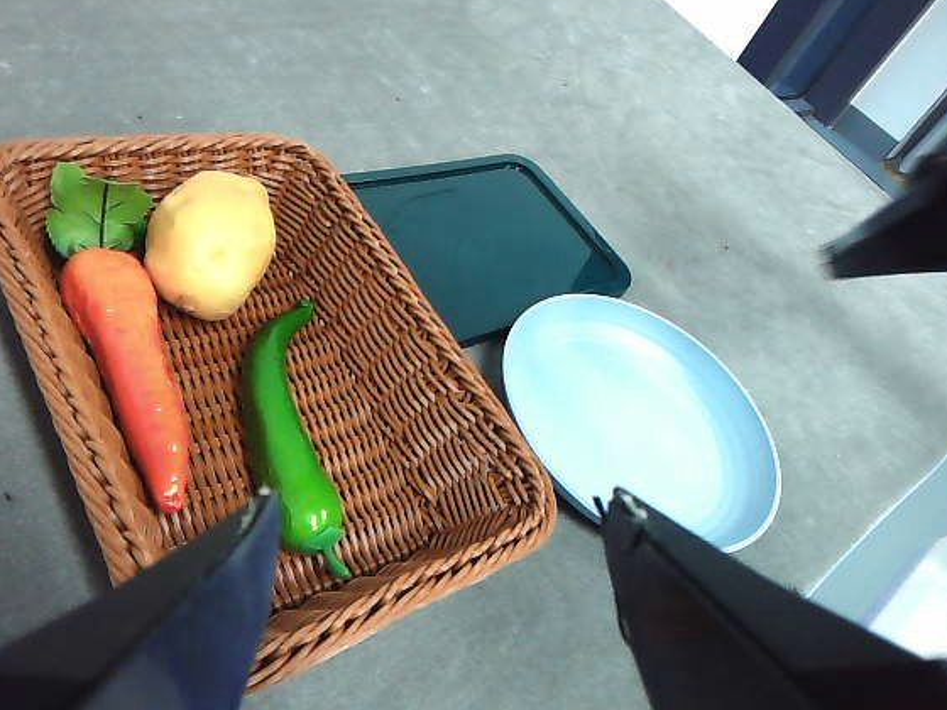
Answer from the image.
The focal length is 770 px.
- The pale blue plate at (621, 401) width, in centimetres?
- Best guess: 19.7 centimetres.
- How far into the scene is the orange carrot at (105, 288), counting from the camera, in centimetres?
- 36.3 centimetres.
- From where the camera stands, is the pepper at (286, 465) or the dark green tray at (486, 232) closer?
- The nearer one is the pepper.
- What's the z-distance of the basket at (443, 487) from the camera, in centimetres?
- Roughly 39.7 centimetres.
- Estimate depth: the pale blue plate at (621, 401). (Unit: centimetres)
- The depth is 52.6 centimetres.
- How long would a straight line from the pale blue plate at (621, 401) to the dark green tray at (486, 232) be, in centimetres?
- Best guess: 16.3 centimetres.
